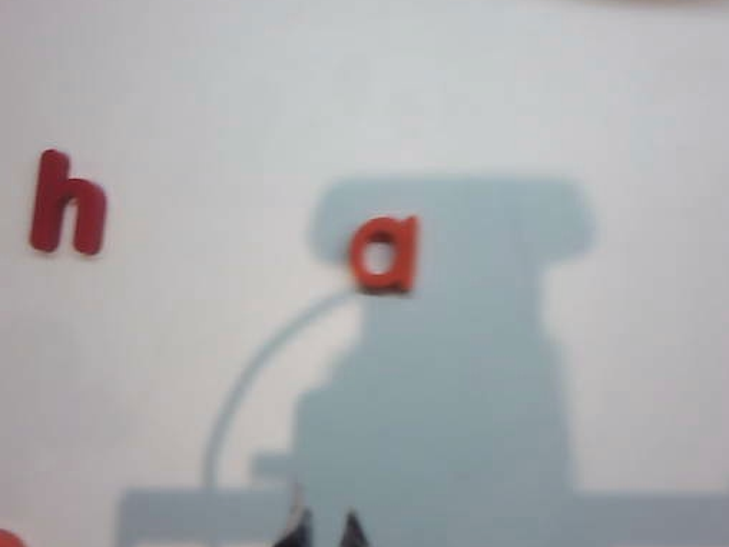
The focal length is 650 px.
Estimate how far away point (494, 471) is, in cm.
19.8
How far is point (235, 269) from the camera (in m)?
0.204
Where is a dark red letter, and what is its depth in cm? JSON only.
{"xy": [58, 189], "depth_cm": 20.3}
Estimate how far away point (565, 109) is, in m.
0.203
